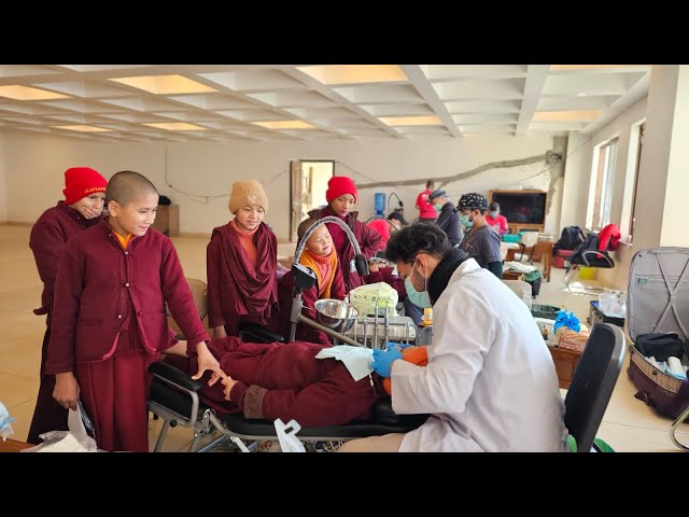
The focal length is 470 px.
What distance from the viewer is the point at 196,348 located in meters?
1.87

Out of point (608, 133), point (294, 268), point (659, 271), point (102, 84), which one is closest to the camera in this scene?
point (294, 268)

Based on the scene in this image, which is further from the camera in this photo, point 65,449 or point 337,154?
point 337,154

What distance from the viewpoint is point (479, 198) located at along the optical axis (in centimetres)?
413

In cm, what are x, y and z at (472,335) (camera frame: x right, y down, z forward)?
(36, 22, 131)

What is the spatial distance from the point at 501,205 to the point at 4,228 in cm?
1324

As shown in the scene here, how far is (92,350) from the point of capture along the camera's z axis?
1.71 metres

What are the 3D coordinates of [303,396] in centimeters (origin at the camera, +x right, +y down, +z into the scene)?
(-14, 48, 161)

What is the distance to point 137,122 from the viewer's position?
374 inches

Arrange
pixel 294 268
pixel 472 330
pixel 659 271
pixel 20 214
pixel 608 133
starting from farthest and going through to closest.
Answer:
pixel 20 214
pixel 608 133
pixel 659 271
pixel 294 268
pixel 472 330

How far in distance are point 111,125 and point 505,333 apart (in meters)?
10.7

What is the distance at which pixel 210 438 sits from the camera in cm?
246

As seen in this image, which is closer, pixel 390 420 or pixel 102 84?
pixel 390 420

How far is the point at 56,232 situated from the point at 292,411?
1.43 metres

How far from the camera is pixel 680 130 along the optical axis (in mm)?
3957

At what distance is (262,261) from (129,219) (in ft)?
3.19

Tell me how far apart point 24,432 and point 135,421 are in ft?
3.73

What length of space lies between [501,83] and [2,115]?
9.45m

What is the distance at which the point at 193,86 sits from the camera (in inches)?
262

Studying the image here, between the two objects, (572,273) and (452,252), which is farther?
(572,273)

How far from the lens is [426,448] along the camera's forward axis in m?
1.37

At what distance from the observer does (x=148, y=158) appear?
13.0 metres

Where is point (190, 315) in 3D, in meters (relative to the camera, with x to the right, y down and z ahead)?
(-0.64, 0.23, 1.92)
